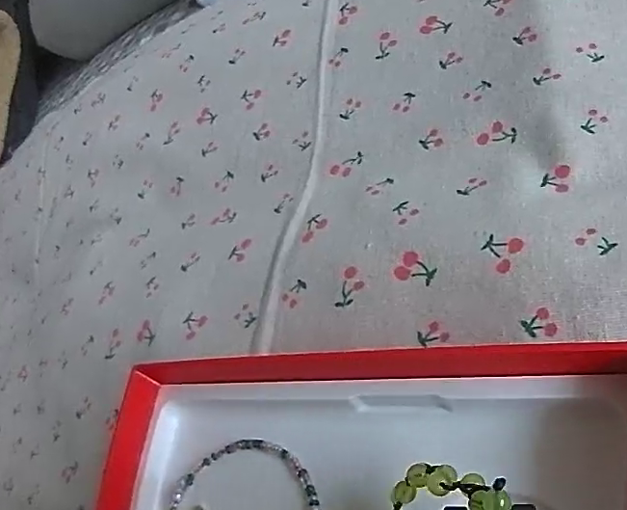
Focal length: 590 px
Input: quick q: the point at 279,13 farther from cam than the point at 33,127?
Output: no
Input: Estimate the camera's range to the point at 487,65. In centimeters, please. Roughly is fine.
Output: 27 centimetres.
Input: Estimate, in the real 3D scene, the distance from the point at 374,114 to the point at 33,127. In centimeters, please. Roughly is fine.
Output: Just about 70 centimetres.
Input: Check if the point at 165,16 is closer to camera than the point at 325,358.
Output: no
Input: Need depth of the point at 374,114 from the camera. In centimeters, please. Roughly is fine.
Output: Its depth is about 30 centimetres.
